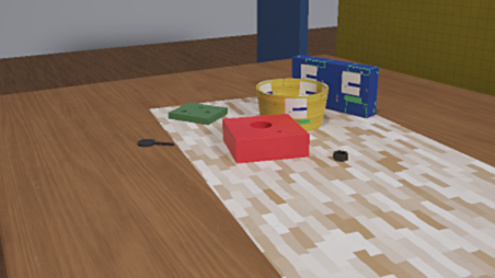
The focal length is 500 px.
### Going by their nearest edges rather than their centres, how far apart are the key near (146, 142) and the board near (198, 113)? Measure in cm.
About 8.7 centimetres

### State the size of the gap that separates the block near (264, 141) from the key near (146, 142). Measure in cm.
About 6.6 centimetres

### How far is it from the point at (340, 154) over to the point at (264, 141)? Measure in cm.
About 9.1 centimetres

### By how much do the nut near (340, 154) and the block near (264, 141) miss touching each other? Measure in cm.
About 2.8 centimetres

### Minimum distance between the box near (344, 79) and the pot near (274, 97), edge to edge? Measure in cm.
About 3.8 centimetres

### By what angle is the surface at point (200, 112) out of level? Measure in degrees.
About 1 degree

